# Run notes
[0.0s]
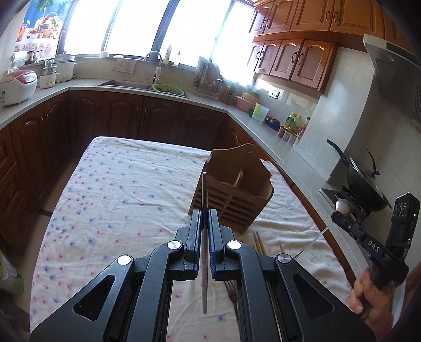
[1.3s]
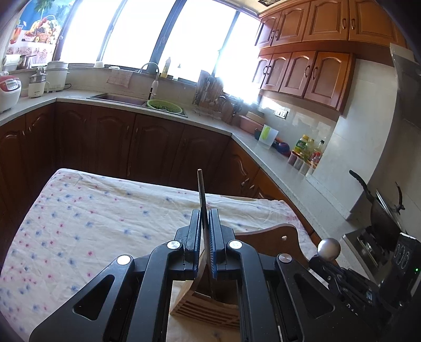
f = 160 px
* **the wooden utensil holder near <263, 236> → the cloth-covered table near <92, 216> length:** 12 inches
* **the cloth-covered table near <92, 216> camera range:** 10 inches
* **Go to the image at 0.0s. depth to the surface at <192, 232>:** 3 inches
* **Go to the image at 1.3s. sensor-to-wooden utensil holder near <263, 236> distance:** 6 inches
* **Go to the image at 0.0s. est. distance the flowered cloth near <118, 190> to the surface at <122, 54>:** 75 inches
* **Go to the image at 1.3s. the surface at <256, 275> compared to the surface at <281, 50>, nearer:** the surface at <256, 275>
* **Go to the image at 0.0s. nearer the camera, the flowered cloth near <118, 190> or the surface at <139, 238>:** the surface at <139, 238>
